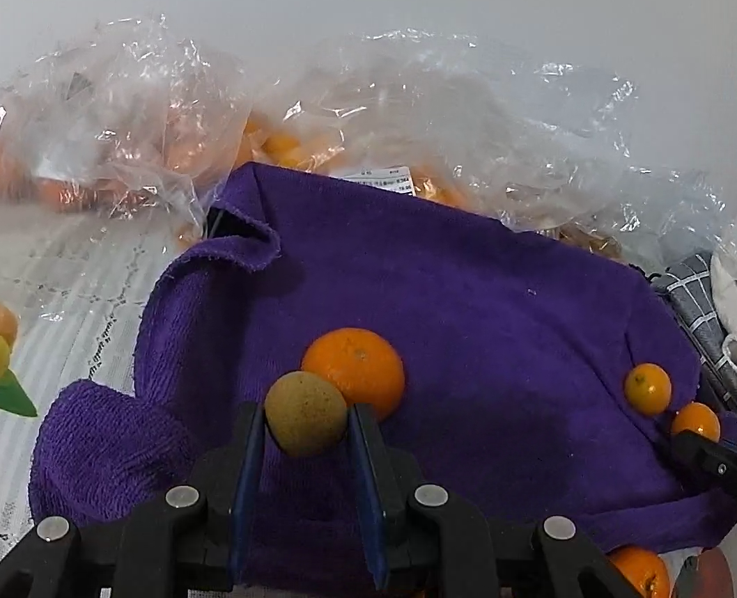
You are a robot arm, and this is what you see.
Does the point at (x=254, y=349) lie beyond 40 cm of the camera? no
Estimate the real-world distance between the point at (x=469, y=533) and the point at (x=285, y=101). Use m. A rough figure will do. 0.29
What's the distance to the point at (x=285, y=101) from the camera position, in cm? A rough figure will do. 28
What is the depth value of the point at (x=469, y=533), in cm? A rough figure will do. 7
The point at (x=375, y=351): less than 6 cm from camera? no
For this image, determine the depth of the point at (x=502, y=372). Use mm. 216
